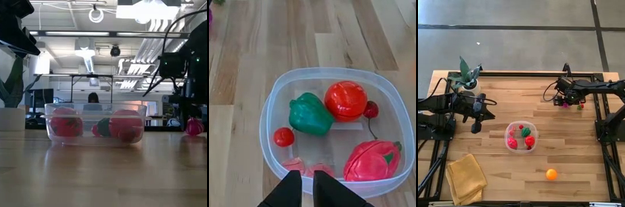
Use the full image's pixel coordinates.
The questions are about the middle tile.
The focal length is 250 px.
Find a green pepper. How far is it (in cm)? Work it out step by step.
Location: (309, 113)
Opposite edges: (295, 99), (322, 135)
Size in pixels = sqrt((322 - 295)^2 + (135 - 99)^2) = 45 px
Real size ≈ 5.6 cm
Depth = focal length * real size / size in pixels = 250 * 5.6 / 45 = 31.1 cm
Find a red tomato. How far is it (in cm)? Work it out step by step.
Location: (346, 99)
Opposite edges: (324, 101), (367, 101)
Size in pixels = 367 - 324 = 43 px
Real size ≈ 5.4 cm
Depth = focal length * real size / size in pixels = 250 * 5.4 / 43 = 31.4 cm
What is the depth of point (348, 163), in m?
0.28
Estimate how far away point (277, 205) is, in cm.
7.2
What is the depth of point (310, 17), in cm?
50.0
